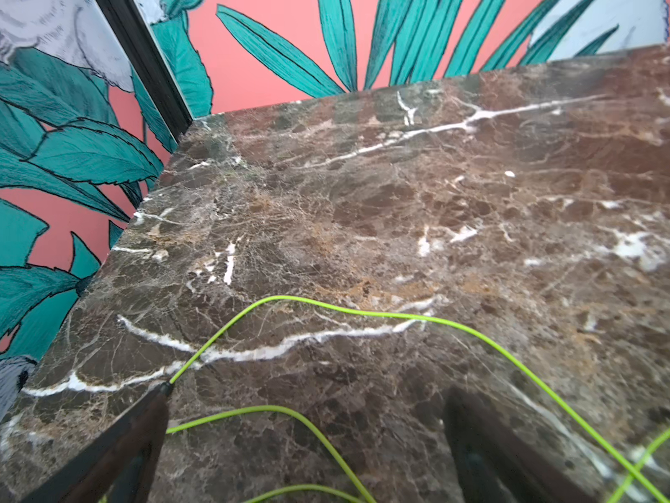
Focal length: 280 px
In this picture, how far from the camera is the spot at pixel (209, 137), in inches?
13.6 in from the camera.
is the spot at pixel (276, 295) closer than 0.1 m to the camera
No
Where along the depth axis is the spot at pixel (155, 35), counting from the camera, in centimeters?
It's about 33.9 cm away.
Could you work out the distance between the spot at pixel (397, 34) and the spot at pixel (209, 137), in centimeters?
~26.0 cm
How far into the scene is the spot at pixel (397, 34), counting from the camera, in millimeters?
Looks like 346 mm.
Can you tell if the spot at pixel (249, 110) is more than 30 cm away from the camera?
Yes
